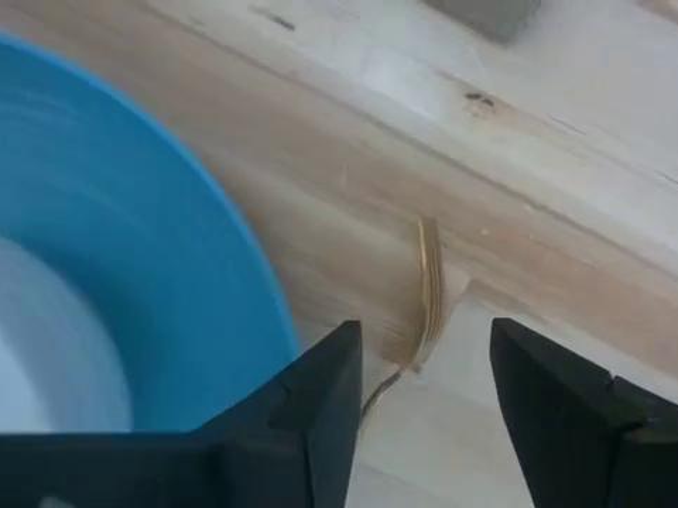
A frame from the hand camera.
From the camera, how far is the plate near (115, 240)? Write not visible for anything that's not in the picture. about 6.9 inches
What depth does the camera see the spot at (380, 421) at? about 7.1 inches
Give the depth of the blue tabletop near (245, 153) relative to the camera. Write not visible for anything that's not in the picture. not visible
